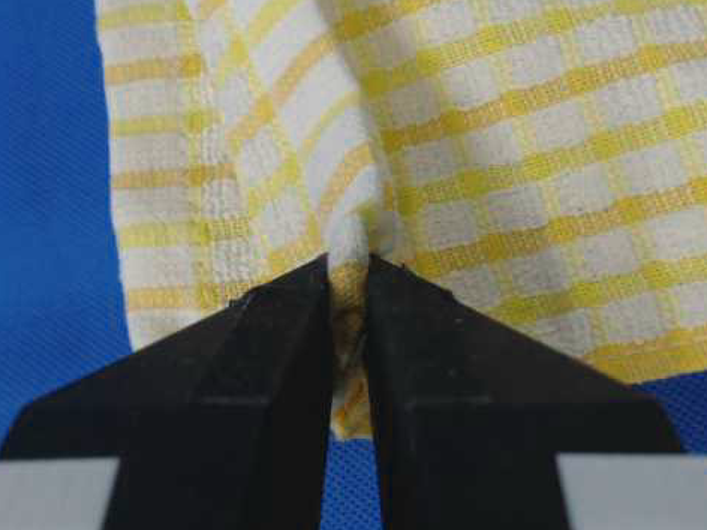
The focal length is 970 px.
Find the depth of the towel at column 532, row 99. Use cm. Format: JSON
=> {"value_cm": 20}
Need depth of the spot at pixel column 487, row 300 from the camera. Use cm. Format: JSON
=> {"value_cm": 19}
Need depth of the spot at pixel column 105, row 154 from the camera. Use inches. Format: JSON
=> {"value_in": 9}
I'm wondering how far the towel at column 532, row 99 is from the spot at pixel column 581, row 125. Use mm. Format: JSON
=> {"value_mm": 11}
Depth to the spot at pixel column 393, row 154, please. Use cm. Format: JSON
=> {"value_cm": 20}
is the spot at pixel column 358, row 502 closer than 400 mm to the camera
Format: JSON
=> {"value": true}
